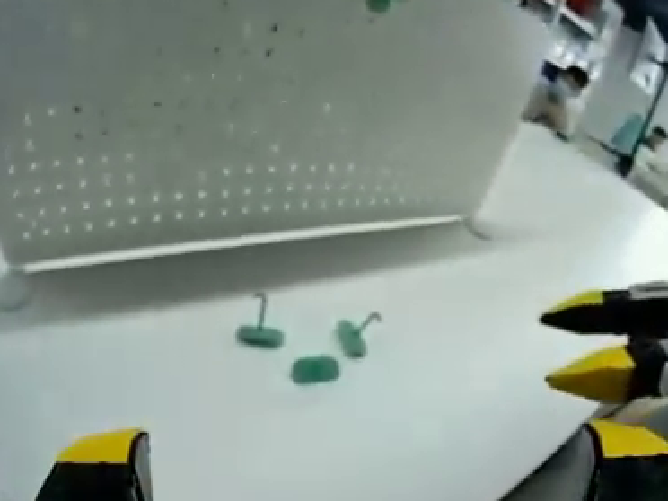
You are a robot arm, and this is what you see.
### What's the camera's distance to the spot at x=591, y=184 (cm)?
about 118.9 cm

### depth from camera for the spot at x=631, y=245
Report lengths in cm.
about 80.4 cm

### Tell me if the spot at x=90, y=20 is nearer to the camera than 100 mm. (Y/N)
N

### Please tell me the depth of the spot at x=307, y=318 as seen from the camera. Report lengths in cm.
about 39.2 cm

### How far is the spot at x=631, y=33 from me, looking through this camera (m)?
about 3.360 m

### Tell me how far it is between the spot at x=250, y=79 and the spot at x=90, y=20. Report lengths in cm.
about 16.7 cm

